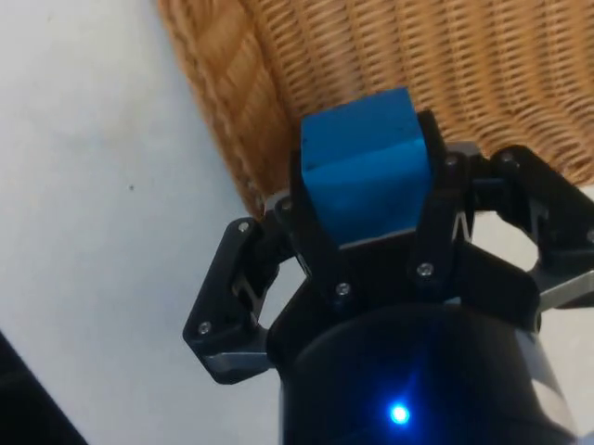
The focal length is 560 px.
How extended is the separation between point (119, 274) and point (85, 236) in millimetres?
39

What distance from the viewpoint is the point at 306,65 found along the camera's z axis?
320 mm

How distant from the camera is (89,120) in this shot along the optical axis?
0.36 m

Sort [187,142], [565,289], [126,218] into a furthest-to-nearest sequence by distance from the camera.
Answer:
[126,218] → [187,142] → [565,289]

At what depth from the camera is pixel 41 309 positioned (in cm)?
45.8

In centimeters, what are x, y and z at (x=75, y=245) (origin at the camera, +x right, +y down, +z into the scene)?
(-16.4, 0.9, 41.8)

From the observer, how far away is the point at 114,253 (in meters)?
0.42

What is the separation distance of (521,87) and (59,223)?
1.044ft

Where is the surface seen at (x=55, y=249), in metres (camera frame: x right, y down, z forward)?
(-0.181, 0.013, 0.422)

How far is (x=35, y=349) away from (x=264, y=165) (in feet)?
0.99

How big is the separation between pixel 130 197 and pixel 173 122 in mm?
67

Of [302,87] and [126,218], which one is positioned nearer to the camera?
[302,87]

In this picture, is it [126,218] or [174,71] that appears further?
[126,218]

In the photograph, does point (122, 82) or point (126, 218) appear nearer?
point (122, 82)

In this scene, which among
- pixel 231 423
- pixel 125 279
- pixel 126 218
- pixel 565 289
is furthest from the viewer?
pixel 231 423

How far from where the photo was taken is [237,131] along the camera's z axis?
29.3 centimetres

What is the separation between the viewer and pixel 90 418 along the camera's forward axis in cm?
53.9

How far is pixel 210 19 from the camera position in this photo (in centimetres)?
27.8

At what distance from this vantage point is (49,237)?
41.5cm

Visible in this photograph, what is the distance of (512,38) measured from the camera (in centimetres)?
30.8

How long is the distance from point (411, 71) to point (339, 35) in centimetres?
4.6

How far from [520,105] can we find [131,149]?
0.24 metres

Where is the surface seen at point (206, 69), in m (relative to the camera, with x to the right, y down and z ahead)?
(-0.045, -0.079, 0.274)
